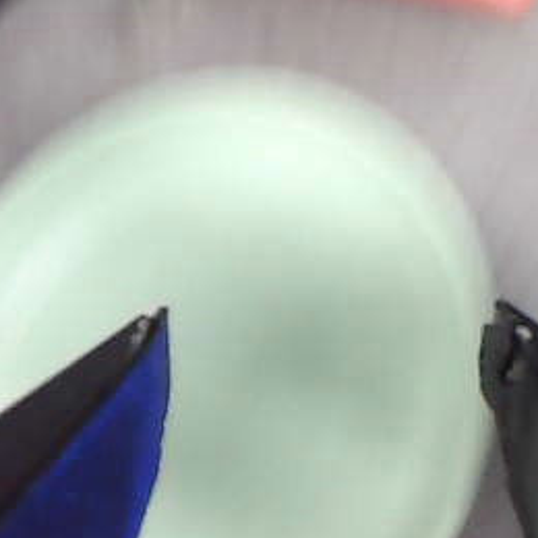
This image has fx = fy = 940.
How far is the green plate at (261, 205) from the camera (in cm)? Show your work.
Physical size: about 19.6 cm
Edge pixels: (3, 189), (456, 533)
Apparent size = sqrt((456 - 3)^2 + (533 - 189)^2) = 569 px
Distance from the camera = focal length * physical size / apparent size = 940 * 19.6 / 569 = 32.4 cm
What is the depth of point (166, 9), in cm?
39.8
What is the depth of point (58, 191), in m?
0.347
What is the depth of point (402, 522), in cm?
28.6
